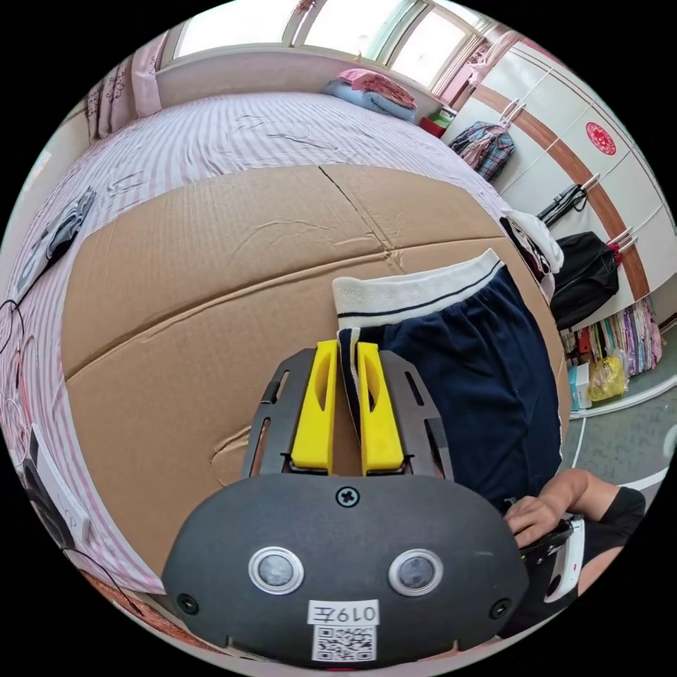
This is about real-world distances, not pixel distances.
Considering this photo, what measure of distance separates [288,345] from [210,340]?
8.5 centimetres

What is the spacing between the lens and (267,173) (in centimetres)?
27.6

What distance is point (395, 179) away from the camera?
39.7cm

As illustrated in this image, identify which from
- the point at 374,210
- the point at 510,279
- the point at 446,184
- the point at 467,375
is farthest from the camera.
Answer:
the point at 446,184

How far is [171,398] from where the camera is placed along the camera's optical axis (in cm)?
15.2

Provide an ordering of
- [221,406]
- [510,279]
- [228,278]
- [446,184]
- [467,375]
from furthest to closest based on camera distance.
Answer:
1. [446,184]
2. [510,279]
3. [467,375]
4. [228,278]
5. [221,406]

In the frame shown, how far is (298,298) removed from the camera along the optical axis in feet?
0.73

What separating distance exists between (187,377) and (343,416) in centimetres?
16.6

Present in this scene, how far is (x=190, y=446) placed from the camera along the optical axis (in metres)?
0.14

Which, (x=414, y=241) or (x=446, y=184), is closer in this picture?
(x=414, y=241)

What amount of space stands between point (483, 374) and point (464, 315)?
101 millimetres

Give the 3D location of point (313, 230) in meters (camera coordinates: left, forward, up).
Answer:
(0.040, 0.260, 0.164)

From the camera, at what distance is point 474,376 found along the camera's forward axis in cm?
26.3

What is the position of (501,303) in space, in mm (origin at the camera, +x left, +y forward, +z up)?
(-343, 340, 87)

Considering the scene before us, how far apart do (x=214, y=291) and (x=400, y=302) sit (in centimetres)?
22.8

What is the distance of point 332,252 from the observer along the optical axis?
0.26 meters

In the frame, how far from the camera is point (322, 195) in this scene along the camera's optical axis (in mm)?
292

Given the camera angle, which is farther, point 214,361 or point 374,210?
point 374,210

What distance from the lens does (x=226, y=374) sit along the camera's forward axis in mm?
178

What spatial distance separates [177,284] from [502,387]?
1.675 ft

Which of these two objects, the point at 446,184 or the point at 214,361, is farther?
the point at 446,184

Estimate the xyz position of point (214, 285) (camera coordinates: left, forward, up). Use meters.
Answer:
(0.147, 0.196, 0.067)

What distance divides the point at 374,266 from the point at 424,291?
82mm
